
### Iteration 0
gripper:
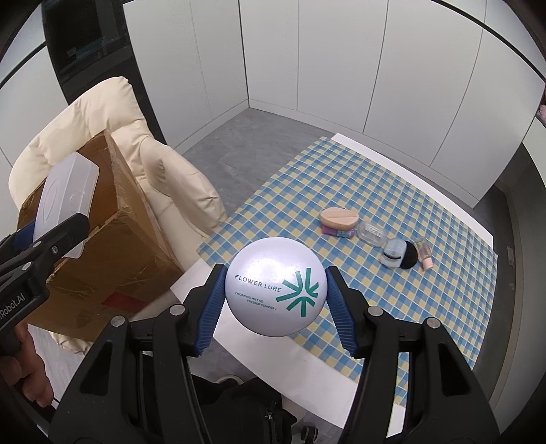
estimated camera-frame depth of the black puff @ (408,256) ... 31.2 cm
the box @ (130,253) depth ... 22.8 cm
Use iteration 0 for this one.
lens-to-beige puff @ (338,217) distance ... 34.0 cm

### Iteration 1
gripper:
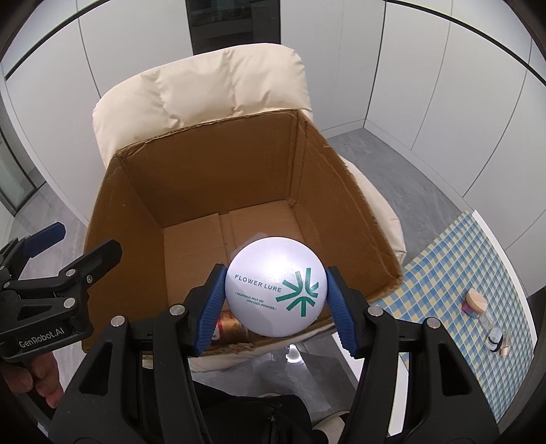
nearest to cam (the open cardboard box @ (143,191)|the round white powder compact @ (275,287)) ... the round white powder compact
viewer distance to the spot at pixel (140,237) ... 30.0 cm
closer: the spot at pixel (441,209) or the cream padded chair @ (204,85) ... the cream padded chair @ (204,85)

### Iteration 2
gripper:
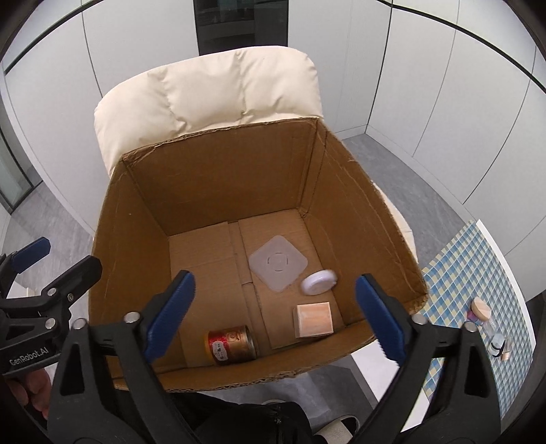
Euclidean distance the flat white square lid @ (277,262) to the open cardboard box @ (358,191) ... 18.2 cm
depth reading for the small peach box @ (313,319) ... 27.8 cm
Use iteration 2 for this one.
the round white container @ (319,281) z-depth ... 32.4 cm
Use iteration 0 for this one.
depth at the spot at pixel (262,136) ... 128.1 cm
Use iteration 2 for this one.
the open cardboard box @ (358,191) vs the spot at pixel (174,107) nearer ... the open cardboard box @ (358,191)
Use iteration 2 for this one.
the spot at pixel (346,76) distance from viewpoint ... 94.7 cm
